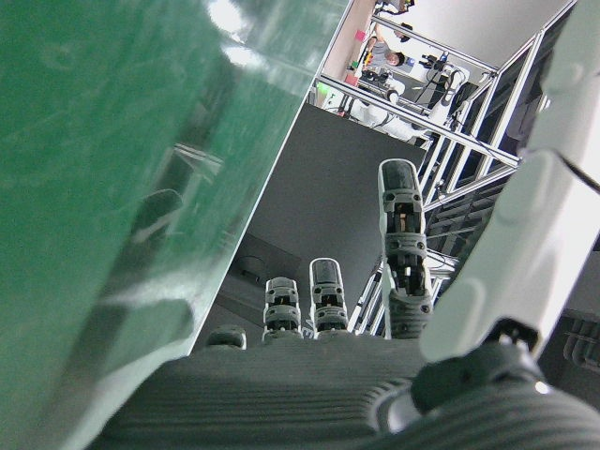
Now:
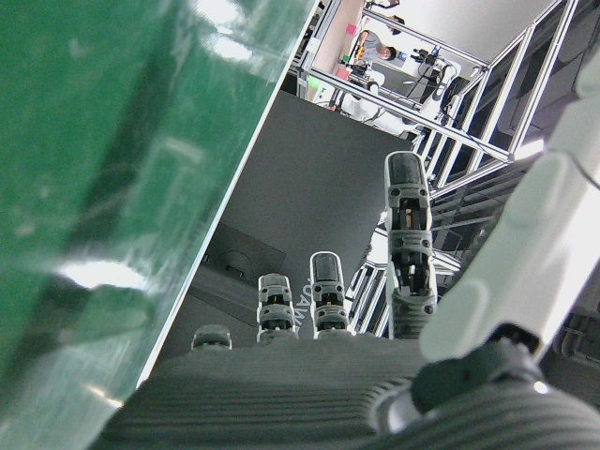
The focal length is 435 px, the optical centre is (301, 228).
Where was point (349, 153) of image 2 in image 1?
[362, 160]
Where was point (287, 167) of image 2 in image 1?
[302, 174]
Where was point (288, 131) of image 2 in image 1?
[303, 139]
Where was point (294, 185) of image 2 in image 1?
[309, 191]
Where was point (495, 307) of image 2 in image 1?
moved
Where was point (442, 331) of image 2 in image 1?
on the gripper
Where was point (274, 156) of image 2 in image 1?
[289, 163]
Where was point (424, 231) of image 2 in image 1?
moved
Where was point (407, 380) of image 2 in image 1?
on the gripper
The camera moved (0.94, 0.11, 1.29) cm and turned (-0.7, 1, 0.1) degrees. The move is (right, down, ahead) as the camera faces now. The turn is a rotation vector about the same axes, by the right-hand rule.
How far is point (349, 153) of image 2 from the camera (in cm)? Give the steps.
Same point in image 1: (362, 160)
Lens distortion: small
Corrected for the turn = (362, 160) rotated by (0.7, -1, -0.1) degrees = (354, 155)
Shift in x = 354 - 349 = 5 px, too small to triangulate
Depth by eye ~ 58.7 cm
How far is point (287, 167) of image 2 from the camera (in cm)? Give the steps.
Same point in image 1: (302, 174)
Lens distortion: small
Corrected for the turn = (302, 174) rotated by (0.7, -1, -0.1) degrees = (294, 169)
Shift in x = 294 - 287 = 7 px, too small to triangulate
Depth by eye ~ 59.7 cm
